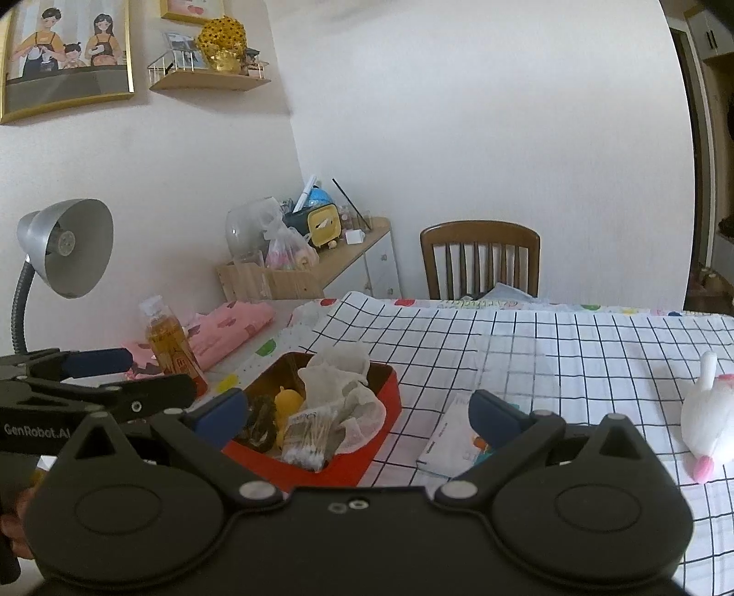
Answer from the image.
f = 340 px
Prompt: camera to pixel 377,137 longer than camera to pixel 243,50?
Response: yes

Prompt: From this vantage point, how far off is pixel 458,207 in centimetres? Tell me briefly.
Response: Its depth is about 118.6 centimetres.

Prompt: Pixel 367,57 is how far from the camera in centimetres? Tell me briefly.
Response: I'd estimate 101.5 centimetres.

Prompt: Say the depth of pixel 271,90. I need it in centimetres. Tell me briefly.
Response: Depth: 111.2 centimetres.

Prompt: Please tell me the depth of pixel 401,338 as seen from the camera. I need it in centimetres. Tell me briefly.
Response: The camera is 58.9 centimetres from pixel 401,338.

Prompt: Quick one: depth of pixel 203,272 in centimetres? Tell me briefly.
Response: Maybe 91.2 centimetres.

